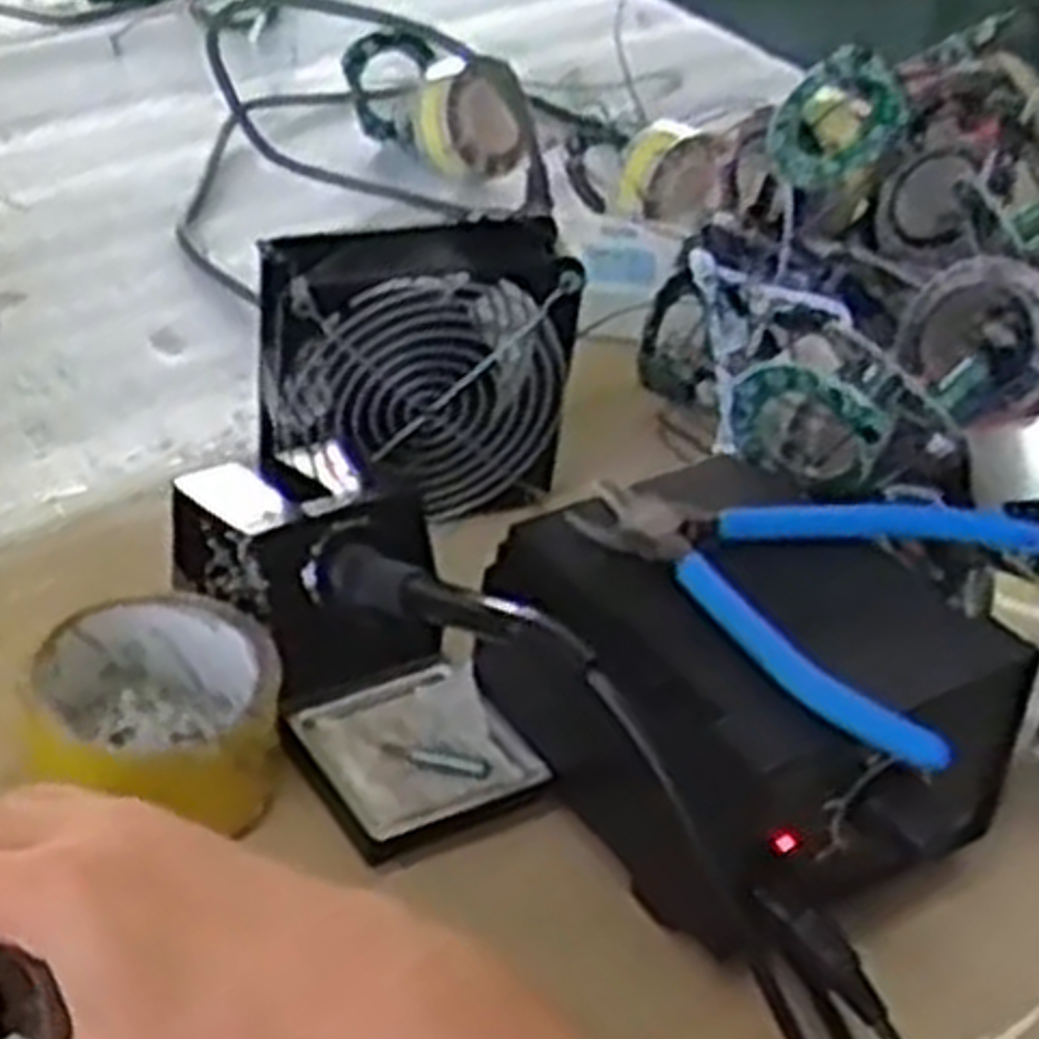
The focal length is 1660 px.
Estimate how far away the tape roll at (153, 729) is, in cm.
56.9
